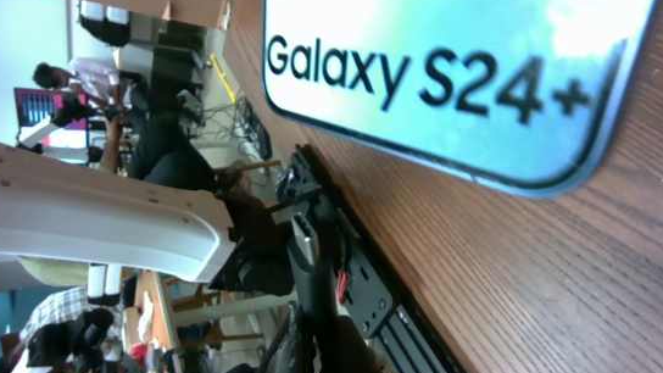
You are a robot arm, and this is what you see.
**Work out how far the spot at pixel [173, 111] is from the camera's viewpoint. [centimeters] Leave out the unit.**
367

**How far does the camera sit from the spot at pixel [54, 183] in centimeters? Leave out the unit.**
26

**Please tell me the depth of the spot at pixel [124, 279] as seen from the camera. [centimeters] Leave out the unit.**
178

**How far away from the viewer does the spot at pixel [133, 76] sit in centimeters? Leave out the unit.**
359

**Which of these is closer to the viewer: the spot at pixel [540, 284] or the spot at pixel [221, 85]?**
spot at pixel [540, 284]

**How far does the camera sit from the spot at pixel [332, 185] in centimeters? Leave out the unit.**
47

